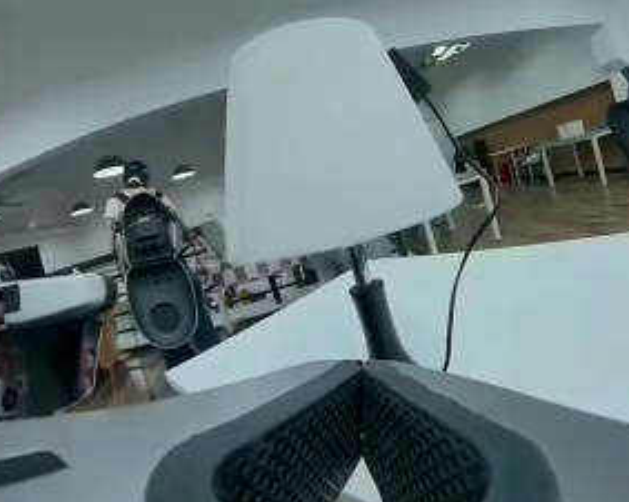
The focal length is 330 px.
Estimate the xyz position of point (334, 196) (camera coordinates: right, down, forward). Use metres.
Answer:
(0.012, -0.035, 0.213)

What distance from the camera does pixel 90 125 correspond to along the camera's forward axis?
2.96m

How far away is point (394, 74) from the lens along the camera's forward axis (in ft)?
0.81

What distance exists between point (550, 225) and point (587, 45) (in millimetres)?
2878

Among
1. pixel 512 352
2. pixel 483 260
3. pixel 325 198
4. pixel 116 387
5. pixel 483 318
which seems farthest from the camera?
pixel 116 387

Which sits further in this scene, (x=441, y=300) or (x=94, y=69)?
(x=94, y=69)

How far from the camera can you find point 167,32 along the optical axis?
9.200ft

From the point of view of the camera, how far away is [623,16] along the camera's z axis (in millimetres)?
2423

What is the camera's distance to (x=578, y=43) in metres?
3.26

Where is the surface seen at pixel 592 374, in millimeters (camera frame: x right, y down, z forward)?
(272, 135, 268)

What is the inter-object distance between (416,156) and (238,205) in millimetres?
137

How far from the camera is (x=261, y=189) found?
9.18 inches

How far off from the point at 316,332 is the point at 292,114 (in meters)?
0.48

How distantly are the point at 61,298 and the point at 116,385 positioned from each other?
117.43 inches

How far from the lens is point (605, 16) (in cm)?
266.9

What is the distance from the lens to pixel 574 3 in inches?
105.78

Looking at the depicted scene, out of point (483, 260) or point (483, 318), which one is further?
point (483, 260)

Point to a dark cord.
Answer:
(458, 276)
